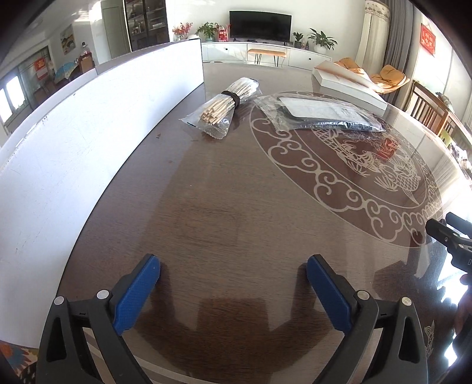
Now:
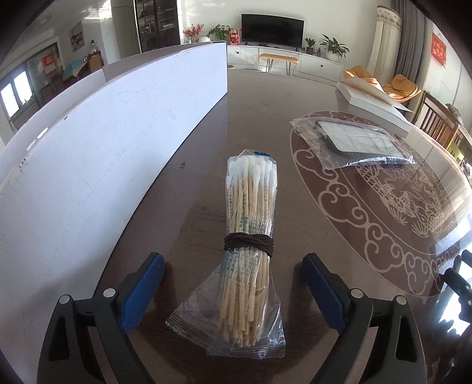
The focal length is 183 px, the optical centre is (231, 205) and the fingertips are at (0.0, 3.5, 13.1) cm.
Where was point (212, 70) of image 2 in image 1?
[187, 63]
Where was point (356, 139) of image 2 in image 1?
[316, 109]
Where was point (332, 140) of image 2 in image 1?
[288, 109]
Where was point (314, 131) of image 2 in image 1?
[274, 104]
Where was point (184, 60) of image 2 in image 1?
[161, 56]
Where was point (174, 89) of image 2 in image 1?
[152, 79]
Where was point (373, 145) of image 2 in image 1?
[333, 114]
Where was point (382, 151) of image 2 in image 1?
[344, 118]
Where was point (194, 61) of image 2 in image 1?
[170, 56]
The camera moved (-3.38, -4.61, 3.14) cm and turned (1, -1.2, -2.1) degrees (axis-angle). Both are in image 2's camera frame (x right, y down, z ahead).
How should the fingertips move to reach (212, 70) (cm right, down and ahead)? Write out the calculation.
Same point in image 1: (187, 63)
Lens distortion: too large to triangulate
Estimated depth ≈ 20.9 cm
Right of the camera ≈ -2.7 cm
Down from the camera ≈ -19.4 cm
From the fingertips = (right, down, depth) - fingertips = (-2.7, -19.4, 20.9) - (0.0, 3.5, 13.1) = (-2.7, -22.9, 7.8) cm
Would closing now pinch that exact spot? no
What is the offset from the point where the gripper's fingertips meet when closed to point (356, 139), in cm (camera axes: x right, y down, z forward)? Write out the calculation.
Same point in image 1: (316, 109)
Lens distortion: too large to triangulate
Estimated depth ≈ 19.3 cm
Right of the camera ≈ 17.0 cm
Down from the camera ≈ -9.0 cm
From the fingertips = (right, down, depth) - fingertips = (17.0, -9.0, 19.3) - (0.0, 3.5, 13.1) = (17.0, -12.5, 6.2) cm
Would closing now pinch that exact spot? no
